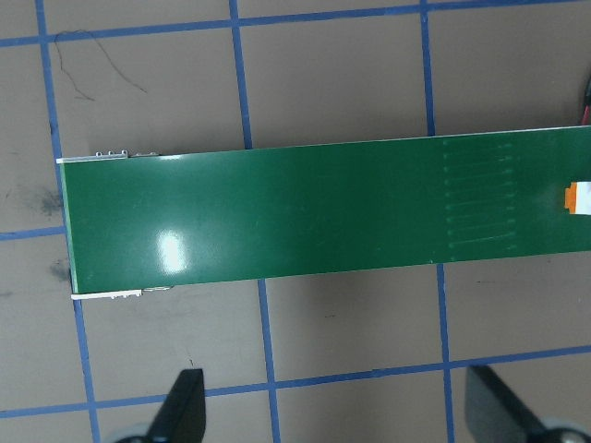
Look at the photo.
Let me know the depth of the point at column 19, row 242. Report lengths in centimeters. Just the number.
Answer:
54.9
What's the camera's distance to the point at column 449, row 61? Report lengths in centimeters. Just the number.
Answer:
56.2
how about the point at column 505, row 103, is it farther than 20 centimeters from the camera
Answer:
Yes
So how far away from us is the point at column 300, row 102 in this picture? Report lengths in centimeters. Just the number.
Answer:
55.6
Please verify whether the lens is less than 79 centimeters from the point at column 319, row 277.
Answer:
Yes
